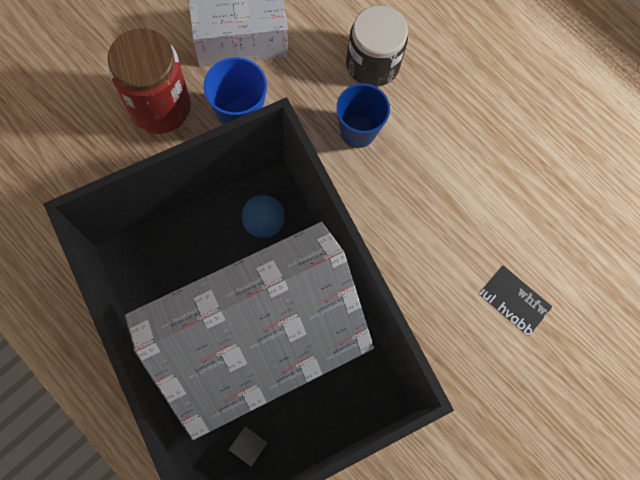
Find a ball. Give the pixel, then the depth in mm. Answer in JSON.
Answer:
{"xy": [263, 216], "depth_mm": 912}

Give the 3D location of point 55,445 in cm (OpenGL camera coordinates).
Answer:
(-58.8, -45.7, -158.5)

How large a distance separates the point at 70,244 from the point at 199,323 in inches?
7.98

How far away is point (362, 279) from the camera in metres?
0.84

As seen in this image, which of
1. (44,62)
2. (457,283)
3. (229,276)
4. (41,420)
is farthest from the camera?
(41,420)

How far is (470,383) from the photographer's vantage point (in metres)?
0.92

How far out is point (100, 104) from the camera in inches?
39.64

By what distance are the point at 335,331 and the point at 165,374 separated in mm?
180

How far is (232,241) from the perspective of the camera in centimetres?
95.8

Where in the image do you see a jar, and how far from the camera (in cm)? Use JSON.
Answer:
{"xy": [149, 80], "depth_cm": 86.6}

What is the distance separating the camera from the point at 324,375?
916 mm

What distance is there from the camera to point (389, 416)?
2.972ft

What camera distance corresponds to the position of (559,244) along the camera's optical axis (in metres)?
0.98

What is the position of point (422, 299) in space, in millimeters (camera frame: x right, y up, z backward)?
(137, -79, -951)

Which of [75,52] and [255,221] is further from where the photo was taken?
[75,52]

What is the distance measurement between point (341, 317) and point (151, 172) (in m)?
0.28

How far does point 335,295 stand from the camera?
0.72 meters

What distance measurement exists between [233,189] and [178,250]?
0.11 m

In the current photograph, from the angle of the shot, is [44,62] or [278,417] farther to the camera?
[44,62]
